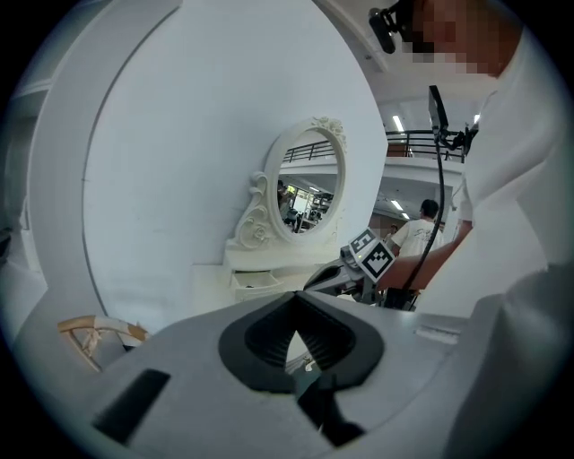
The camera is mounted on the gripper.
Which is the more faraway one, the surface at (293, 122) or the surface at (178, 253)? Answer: Measured from the camera, the farther of the surface at (293, 122) and the surface at (178, 253) is the surface at (293, 122).
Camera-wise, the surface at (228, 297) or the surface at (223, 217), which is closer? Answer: Comparing how far the surface at (228, 297) and the surface at (223, 217) are from the camera, the nearer is the surface at (228, 297).
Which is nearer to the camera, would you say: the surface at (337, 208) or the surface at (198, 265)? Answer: In the comparison between the surface at (337, 208) and the surface at (198, 265), the closer to the camera is the surface at (198, 265).
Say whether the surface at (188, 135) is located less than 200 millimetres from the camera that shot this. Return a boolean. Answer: False
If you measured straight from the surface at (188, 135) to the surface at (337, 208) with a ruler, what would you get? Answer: As the crow flies, the surface at (188, 135) to the surface at (337, 208) is 921 millimetres.
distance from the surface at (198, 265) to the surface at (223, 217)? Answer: The direct distance between the surface at (198, 265) and the surface at (223, 217) works out to 252 millimetres.
